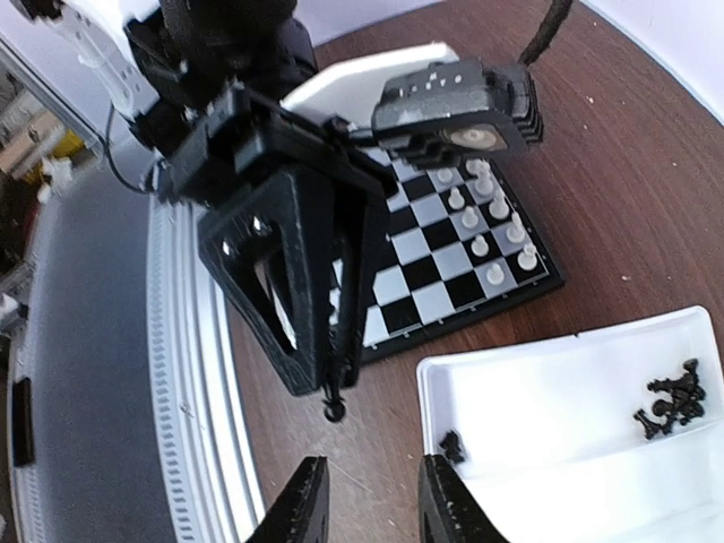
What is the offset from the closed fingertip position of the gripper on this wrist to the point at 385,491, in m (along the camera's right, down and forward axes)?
(0.014, 0.145, 0.213)

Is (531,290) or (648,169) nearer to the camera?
(531,290)

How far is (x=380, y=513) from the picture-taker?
0.974 feet

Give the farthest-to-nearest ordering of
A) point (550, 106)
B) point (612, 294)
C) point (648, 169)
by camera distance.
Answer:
point (550, 106) → point (648, 169) → point (612, 294)

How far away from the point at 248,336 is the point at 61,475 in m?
0.40

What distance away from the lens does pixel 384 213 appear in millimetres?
163

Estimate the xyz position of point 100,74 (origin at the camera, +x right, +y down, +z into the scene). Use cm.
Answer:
(-31.5, -22.9, 33.5)

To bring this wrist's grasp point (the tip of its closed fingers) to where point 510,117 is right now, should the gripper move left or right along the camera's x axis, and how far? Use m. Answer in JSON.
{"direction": "right", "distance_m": 0.039}

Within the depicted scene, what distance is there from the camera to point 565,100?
422 millimetres

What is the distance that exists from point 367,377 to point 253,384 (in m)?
0.12

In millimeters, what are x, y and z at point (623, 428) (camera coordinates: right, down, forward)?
(225, 140, 265)

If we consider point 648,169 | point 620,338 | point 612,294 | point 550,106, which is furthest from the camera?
point 550,106

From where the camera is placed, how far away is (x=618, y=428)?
0.27m

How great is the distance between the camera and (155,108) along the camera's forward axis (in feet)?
1.40

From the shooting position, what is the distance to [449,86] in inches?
4.04

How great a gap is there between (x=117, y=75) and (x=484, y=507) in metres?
0.59

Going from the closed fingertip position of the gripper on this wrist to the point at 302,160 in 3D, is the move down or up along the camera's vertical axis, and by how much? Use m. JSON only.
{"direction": "up", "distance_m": 0.092}

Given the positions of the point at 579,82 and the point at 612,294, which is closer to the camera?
the point at 612,294

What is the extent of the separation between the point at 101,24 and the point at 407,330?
0.36m

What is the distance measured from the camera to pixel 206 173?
5.14 inches

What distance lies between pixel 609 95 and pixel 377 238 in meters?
0.46

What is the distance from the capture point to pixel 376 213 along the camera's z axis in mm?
159

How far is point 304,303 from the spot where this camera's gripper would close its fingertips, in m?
0.06

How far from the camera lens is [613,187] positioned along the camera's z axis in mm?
359

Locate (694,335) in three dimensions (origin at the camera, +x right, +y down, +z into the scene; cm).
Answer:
(30.7, 6.2, 26.6)

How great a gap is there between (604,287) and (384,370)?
9.01 inches

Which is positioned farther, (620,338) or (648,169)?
(648,169)
